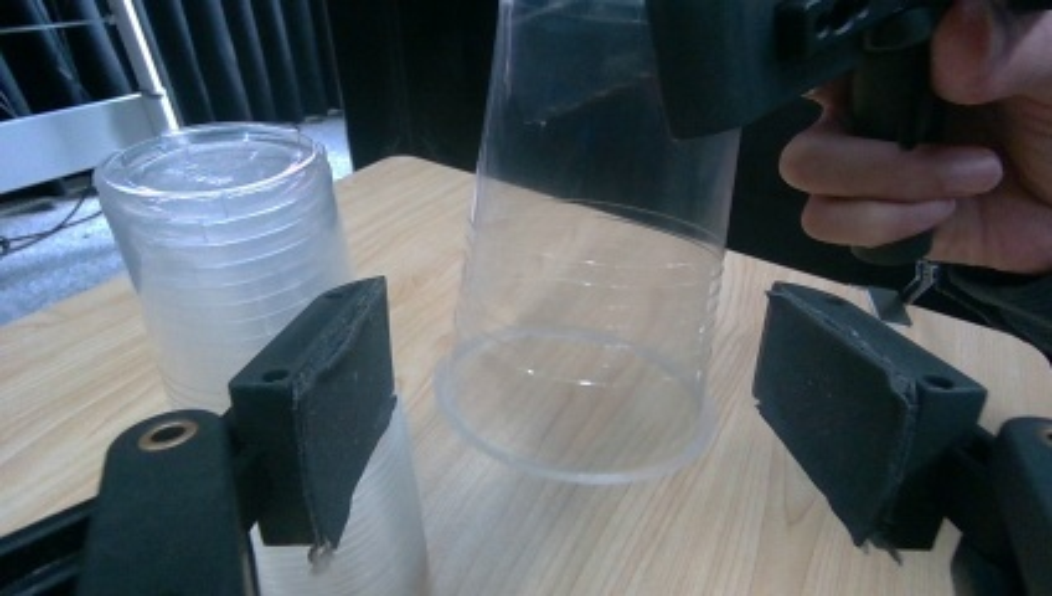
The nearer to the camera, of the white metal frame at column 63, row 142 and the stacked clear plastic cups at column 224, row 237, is the stacked clear plastic cups.
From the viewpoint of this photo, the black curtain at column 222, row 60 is 188.6 centimeters away.
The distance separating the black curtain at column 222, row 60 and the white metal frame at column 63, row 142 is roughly 71.5 centimeters.
